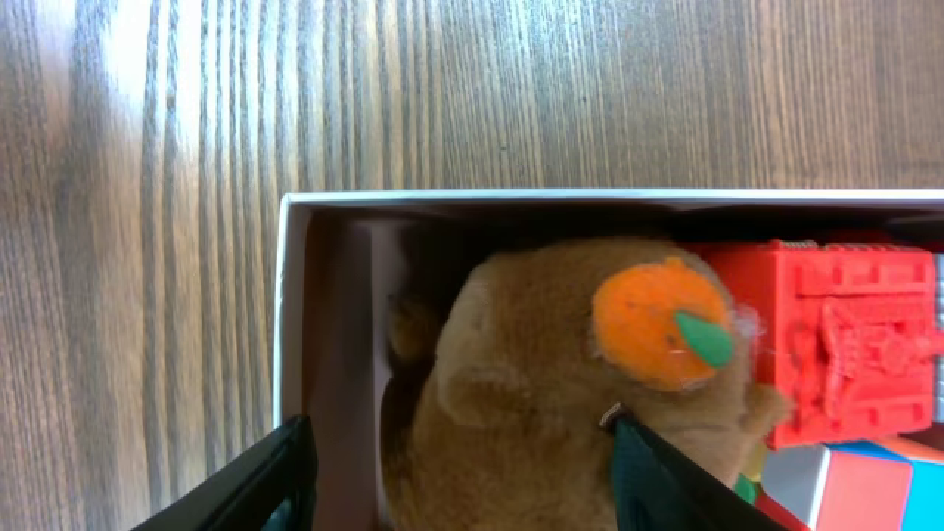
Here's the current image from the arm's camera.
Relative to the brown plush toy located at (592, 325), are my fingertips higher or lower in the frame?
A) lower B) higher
A) lower
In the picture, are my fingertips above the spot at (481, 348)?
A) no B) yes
A) no
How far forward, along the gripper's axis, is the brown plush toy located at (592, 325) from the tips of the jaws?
13 mm
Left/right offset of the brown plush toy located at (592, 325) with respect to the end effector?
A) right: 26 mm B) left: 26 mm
A) right: 26 mm
